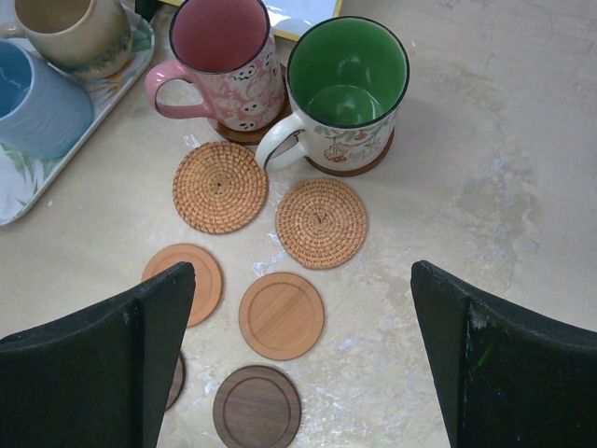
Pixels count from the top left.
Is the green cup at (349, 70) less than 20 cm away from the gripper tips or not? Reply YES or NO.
NO
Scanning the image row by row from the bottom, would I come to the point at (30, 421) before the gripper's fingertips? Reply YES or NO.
YES
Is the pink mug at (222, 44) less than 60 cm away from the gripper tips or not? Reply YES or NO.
YES
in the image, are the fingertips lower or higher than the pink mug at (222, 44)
lower
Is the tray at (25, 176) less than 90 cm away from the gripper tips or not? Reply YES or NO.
YES
